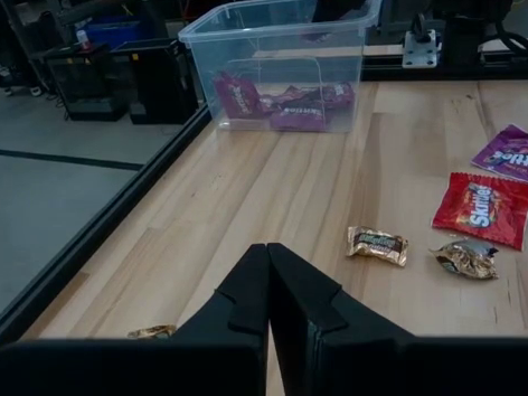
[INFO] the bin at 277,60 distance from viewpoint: 465 mm
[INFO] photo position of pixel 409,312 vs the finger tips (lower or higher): lower
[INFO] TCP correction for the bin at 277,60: right 51 mm and up 62 mm
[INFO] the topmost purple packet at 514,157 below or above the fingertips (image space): above
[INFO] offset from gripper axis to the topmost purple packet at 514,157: right 298 mm and down 36 mm
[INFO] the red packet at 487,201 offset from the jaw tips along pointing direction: 219 mm
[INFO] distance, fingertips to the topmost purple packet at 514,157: 413 mm
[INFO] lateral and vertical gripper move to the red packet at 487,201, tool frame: right 230 mm and down 63 mm
